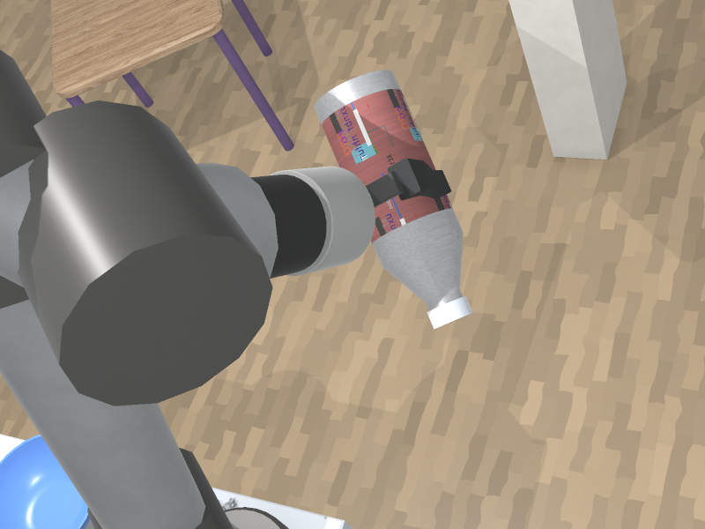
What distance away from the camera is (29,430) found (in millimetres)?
2366

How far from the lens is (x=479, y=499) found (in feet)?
6.22

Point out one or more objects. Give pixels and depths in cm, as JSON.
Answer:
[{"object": "bottle", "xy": [409, 227], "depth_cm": 67.7}]

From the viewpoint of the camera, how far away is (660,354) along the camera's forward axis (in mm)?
1925

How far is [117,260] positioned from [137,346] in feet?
0.18

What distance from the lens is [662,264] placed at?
202.7 centimetres

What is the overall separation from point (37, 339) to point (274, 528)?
43.8cm

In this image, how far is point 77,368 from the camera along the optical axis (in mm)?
435

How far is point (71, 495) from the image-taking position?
1069 mm

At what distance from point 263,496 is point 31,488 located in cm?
101.2

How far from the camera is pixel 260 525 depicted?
36.93 inches

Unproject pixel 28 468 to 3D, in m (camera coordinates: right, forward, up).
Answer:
(-0.358, 1.089, -0.226)

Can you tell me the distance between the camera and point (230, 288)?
0.45m

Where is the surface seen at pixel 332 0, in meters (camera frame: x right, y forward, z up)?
(-0.057, 2.825, 0.758)

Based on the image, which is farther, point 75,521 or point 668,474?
point 668,474

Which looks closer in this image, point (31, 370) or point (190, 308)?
point (190, 308)

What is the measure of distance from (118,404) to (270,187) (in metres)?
0.15

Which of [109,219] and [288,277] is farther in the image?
[288,277]
